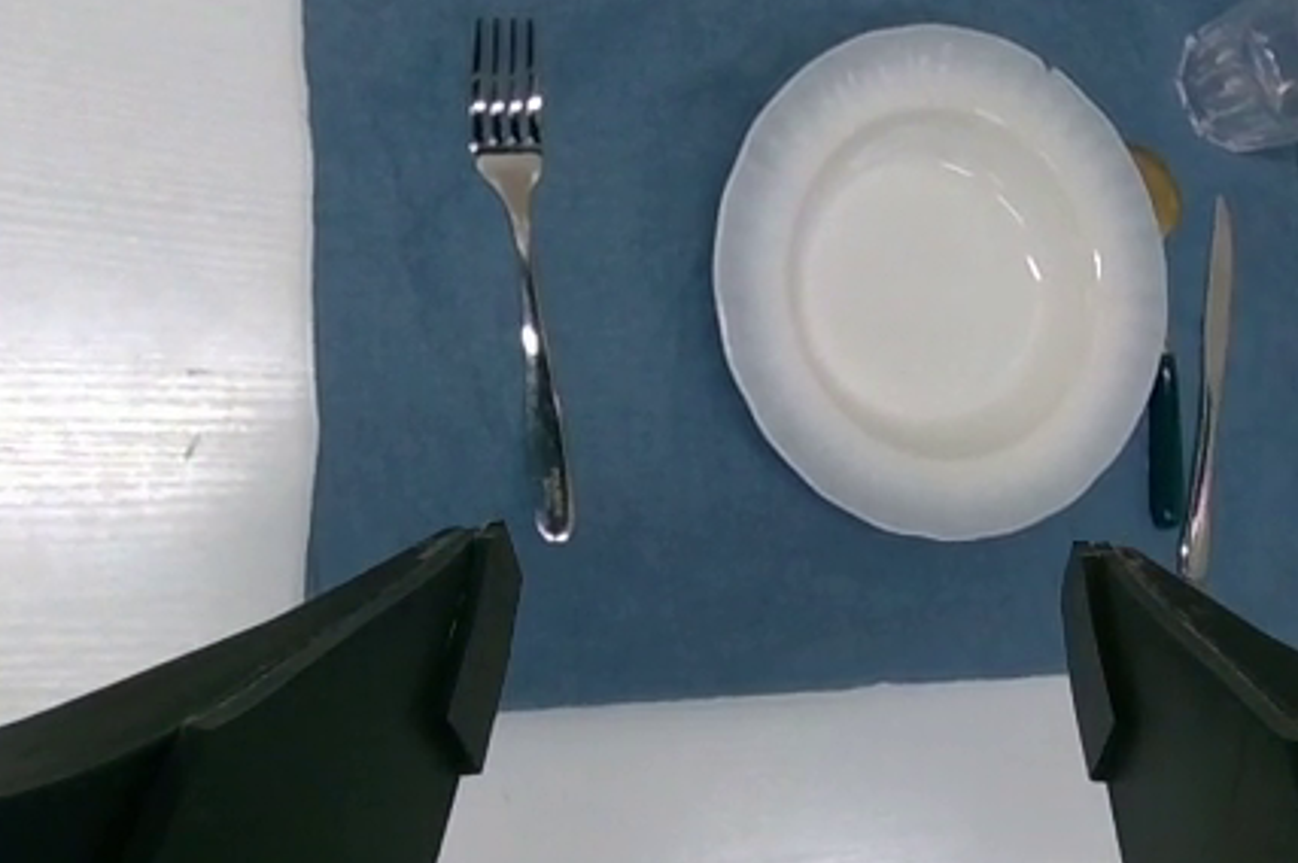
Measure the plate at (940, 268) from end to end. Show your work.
True size ≈ 20.8 cm
Opposite edges: (940, 25), (940, 539)
Size in pixels = 539 − 25 = 514 px
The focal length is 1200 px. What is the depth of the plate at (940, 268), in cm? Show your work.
Depth = focal length × true size ÷ size in pixels = 1200 × 20.8 ÷ 514 = 48.6 cm
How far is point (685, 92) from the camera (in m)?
0.47
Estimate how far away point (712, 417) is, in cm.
47.5
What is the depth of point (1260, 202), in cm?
59.7
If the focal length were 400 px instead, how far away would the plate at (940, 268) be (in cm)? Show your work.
Depth = focal length × true size ÷ size in pixels = 400 × 20.8 ÷ 514 = 16.2 cm
